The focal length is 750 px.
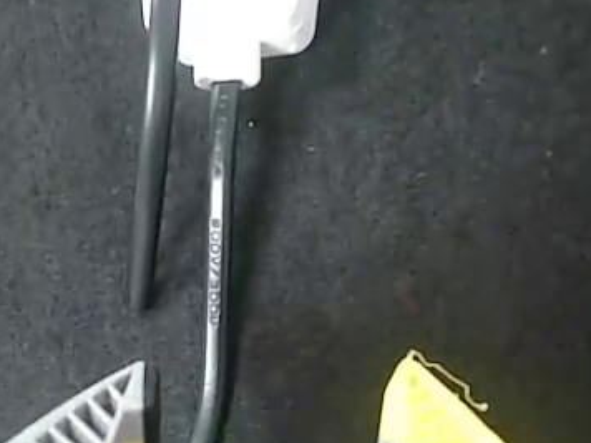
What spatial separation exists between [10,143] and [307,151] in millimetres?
65

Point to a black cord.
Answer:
[216,279]

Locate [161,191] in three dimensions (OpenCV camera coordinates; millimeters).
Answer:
(-25, -6, 143)

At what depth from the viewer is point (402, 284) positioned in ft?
0.447

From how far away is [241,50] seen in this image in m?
0.133

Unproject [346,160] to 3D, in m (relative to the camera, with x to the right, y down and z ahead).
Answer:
(0.009, -0.011, 0.141)

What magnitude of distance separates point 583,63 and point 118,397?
0.093 m

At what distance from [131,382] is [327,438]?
41mm

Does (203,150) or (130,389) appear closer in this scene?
(130,389)

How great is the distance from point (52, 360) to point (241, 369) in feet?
0.133

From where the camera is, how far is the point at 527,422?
0.130 m

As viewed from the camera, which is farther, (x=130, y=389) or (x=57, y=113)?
(x=57, y=113)

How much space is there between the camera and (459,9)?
141mm

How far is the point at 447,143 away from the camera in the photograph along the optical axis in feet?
0.452

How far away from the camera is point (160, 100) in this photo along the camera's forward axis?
0.135 meters

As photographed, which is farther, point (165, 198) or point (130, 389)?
point (165, 198)

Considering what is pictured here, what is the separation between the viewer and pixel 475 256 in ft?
0.441

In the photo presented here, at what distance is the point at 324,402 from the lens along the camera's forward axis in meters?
0.136
